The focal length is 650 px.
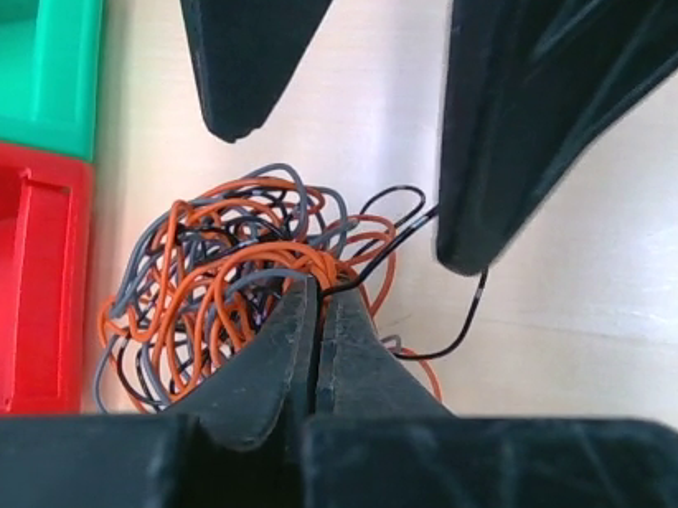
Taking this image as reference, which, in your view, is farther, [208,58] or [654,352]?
[654,352]

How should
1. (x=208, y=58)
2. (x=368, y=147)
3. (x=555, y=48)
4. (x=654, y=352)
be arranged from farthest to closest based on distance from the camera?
(x=368, y=147) → (x=654, y=352) → (x=208, y=58) → (x=555, y=48)

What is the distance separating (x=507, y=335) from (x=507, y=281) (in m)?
0.023

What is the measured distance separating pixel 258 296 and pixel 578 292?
0.513ft

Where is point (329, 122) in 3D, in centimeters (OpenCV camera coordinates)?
(-0.5, -6.3, 30.7)

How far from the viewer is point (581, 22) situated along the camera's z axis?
8.9cm

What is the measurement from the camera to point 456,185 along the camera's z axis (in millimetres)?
96

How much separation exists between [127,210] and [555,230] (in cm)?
19.9

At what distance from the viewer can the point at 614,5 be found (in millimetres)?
91

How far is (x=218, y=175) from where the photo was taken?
12.19 inches

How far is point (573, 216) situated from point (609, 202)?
17 millimetres

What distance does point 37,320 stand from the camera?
0.262 metres

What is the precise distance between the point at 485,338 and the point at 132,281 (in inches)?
5.78

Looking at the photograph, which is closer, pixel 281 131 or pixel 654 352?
pixel 654 352

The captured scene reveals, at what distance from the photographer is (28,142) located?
10.87 inches

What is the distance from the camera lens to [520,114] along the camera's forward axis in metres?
0.091

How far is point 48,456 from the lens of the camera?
34 millimetres

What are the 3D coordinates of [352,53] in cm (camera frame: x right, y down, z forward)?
(0.7, -9.9, 31.6)

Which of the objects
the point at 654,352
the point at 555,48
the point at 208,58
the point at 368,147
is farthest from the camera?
the point at 368,147

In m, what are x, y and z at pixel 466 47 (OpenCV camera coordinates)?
(0.017, -0.028, 0.085)

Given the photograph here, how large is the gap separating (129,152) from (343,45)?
0.120m

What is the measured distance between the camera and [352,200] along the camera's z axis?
293mm

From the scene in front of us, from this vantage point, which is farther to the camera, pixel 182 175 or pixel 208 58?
pixel 182 175
